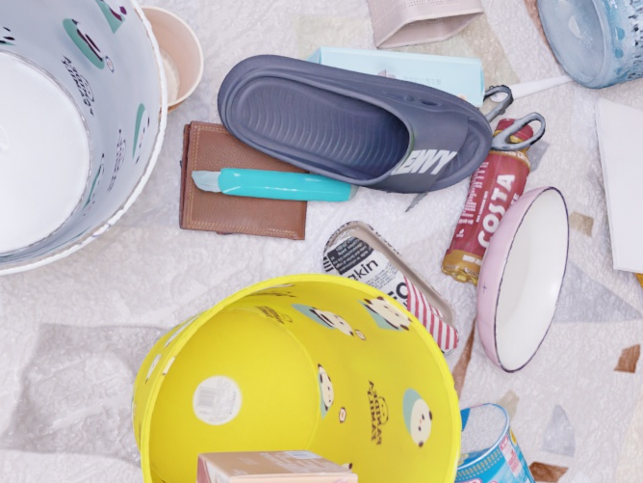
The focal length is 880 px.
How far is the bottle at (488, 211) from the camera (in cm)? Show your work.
Edge pixels: (530, 124), (452, 277)
Real size ≈ 17.9 cm
Size in the image = √((530 − 452)² + (277 − 124)²) = 172 px
Depth = focal length × real size / size in the image = 880 × 17.9 / 172 = 91.6 cm
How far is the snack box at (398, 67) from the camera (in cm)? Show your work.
Edge pixels: (319, 47), (485, 91)
Real size ≈ 16.8 cm
Size in the image = √((485 − 319)² + (91 − 47)²) = 172 px
Depth = focal length × real size / size in the image = 880 × 16.8 / 172 = 86.0 cm
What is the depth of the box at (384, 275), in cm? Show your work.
Edge pixels: (324, 245), (458, 337)
Real size ≈ 16.2 cm
Size in the image = √((458 − 324)² + (337 − 245)²) = 163 px
Depth = focal length × real size / size in the image = 880 × 16.2 / 163 = 87.5 cm
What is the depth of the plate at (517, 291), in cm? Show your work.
Edge pixels: (551, 187), (502, 370)
Real size ≈ 19.3 cm
Size in the image = √((551 − 502)² + (370 − 187)²) = 189 px
Depth = focal length × real size / size in the image = 880 × 19.3 / 189 = 89.9 cm
